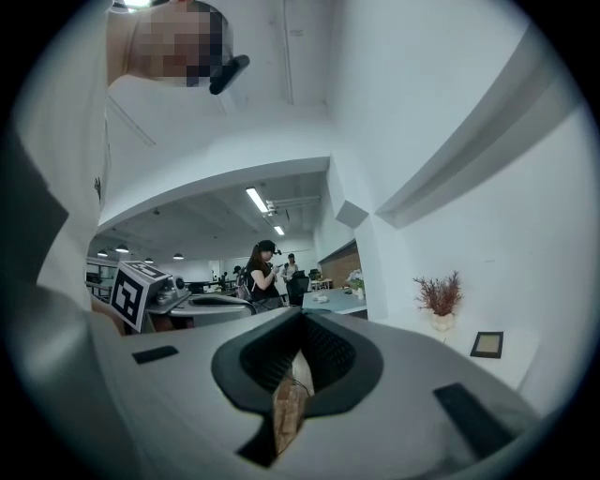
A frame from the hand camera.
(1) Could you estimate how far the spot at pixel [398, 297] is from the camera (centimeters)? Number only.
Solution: 80.8
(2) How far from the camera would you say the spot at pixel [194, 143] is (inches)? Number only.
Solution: 53.7
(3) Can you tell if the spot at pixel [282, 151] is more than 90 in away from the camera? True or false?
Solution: false
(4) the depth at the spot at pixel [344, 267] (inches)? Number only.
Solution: 97.7
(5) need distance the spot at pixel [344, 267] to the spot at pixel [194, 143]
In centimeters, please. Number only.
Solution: 299.3
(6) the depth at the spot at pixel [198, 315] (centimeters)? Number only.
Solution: 13.5
